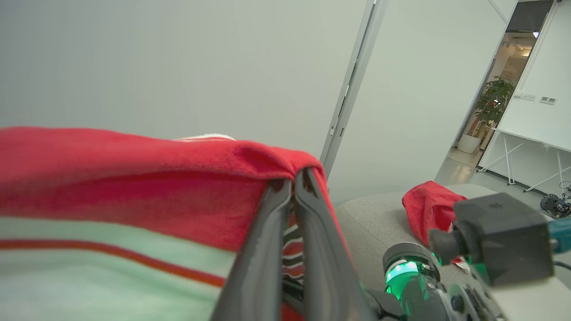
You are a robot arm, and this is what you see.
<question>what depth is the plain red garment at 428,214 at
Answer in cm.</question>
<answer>47.4 centimetres.</answer>
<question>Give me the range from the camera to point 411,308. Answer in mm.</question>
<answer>134 millimetres.</answer>
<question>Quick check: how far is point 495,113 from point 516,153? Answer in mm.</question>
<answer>903 millimetres.</answer>
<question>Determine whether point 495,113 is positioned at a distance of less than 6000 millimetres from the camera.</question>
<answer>Yes.</answer>
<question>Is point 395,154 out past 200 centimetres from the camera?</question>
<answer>No.</answer>
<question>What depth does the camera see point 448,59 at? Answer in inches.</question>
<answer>37.7 inches.</answer>
